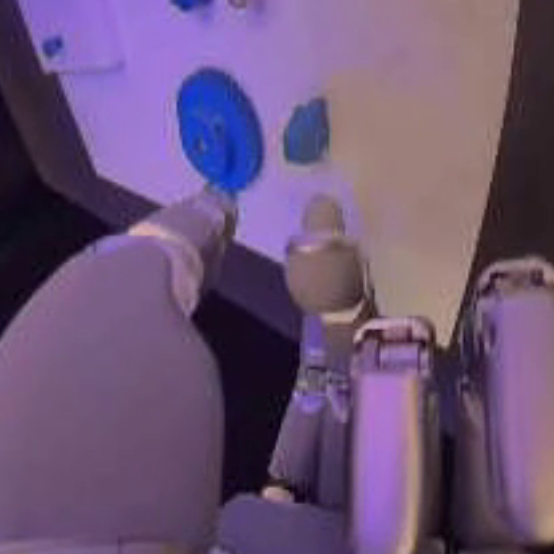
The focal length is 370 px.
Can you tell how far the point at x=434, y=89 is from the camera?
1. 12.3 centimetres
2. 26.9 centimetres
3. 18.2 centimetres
1
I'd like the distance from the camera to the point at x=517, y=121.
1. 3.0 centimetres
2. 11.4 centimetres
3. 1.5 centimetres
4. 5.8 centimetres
2
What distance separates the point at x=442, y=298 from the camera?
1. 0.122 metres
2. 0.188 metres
2
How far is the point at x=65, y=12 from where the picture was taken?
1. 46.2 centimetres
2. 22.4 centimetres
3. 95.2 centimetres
2
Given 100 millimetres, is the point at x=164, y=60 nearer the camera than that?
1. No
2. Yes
1
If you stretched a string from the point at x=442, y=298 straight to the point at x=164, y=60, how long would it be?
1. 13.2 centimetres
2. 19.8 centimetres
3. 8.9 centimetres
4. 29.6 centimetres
2
